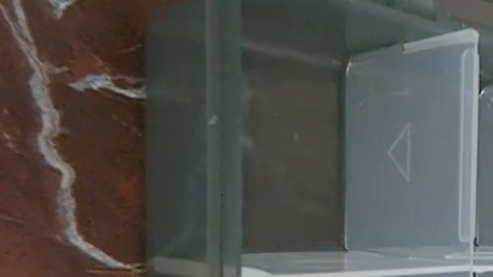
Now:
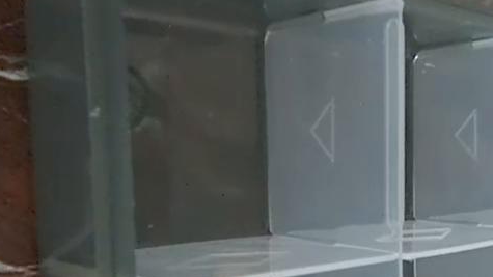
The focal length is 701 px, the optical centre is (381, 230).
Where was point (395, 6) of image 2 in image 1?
[471, 38]
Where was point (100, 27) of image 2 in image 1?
[220, 46]
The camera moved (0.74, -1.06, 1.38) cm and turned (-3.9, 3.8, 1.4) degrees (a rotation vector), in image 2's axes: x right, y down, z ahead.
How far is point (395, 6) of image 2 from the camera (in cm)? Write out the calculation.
Match in image 1: (471, 38)
Lens distortion: small, but non-square pixels can throw off triangulation
Depth ≈ 18.0 cm
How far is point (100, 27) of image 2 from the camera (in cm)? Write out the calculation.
Match in image 1: (220, 46)
Lens distortion: small, but non-square pixels can throw off triangulation
Depth ≈ 13.3 cm
